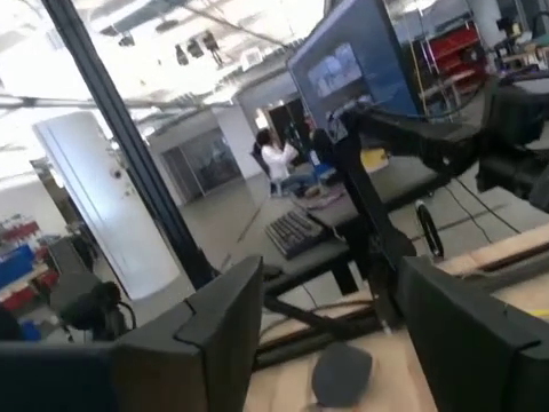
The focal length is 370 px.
When the point at x=184, y=331 and the point at x=418, y=338 are compared by camera distance, the farther is the point at x=418, y=338.
When the point at x=185, y=63 and the point at x=113, y=378 are compared by camera distance, the farther is the point at x=185, y=63.
When the point at x=464, y=134 and the point at x=68, y=101 are compared by camera distance, the farther is the point at x=68, y=101.
The point at x=418, y=338 lies at a distance from the point at x=68, y=101 of about 545 cm.
The z-distance from the camera to the point at x=435, y=85 is 531 cm.
The vector from the point at x=113, y=378 to the point at x=464, y=134 has a length of 51 cm.
Taking depth into account, the point at x=184, y=331 and the point at x=435, y=85 are 603 cm apart.
